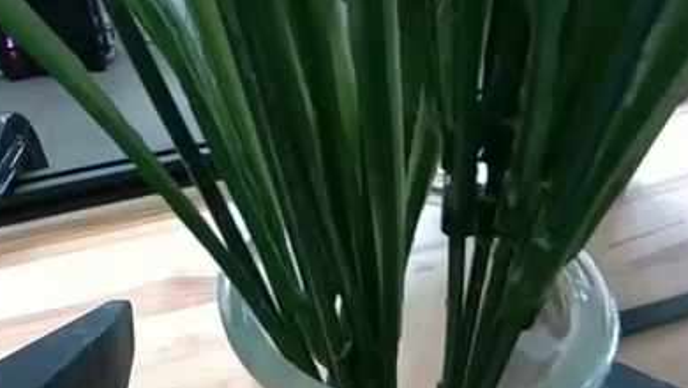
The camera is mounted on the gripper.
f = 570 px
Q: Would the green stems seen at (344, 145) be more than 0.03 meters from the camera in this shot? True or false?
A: true
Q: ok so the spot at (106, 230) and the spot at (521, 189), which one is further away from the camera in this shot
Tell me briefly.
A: The more distant is the spot at (106, 230).
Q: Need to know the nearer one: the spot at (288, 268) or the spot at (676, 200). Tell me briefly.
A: The spot at (288, 268).
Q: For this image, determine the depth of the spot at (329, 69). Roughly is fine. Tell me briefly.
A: Close to 0.06 meters.
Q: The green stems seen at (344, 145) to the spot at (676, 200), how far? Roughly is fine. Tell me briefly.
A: About 0.31 meters.
